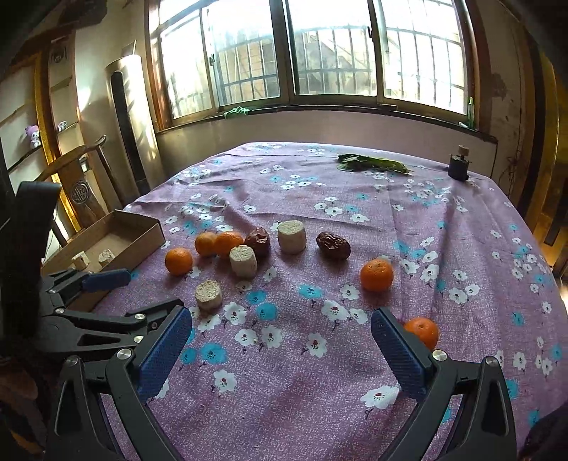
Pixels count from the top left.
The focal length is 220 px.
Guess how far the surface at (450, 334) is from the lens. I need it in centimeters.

14.6 centimeters.

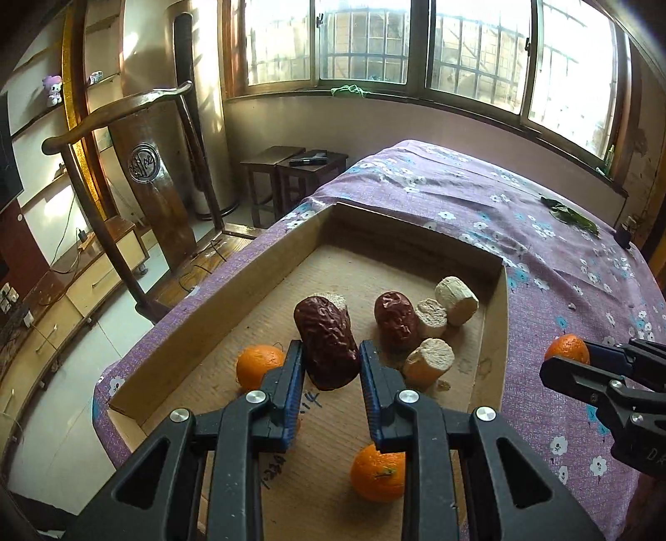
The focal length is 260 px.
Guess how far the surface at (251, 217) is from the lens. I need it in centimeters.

164.7 centimeters.

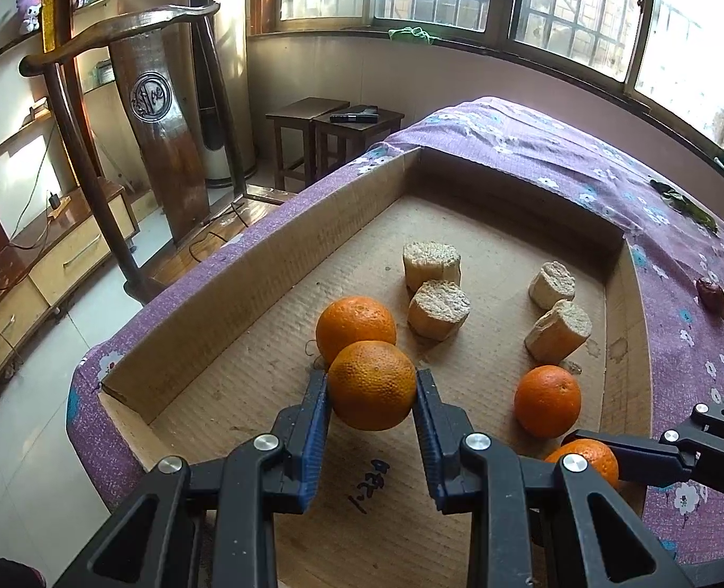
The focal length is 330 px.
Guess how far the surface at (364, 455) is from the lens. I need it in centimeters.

12.1 centimeters.

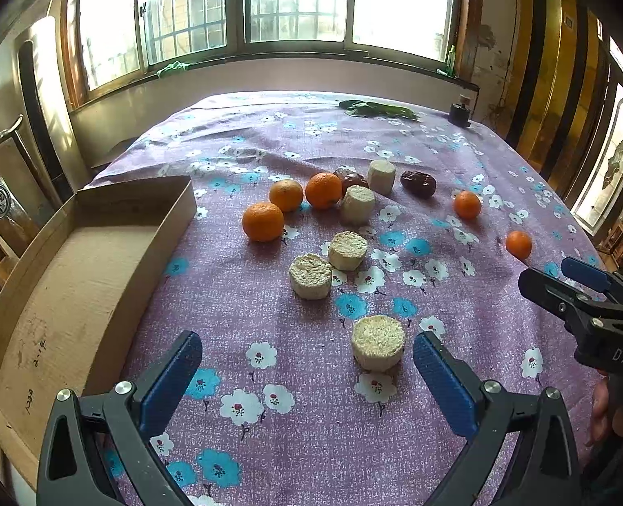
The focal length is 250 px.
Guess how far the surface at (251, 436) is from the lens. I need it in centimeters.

11.1 centimeters.

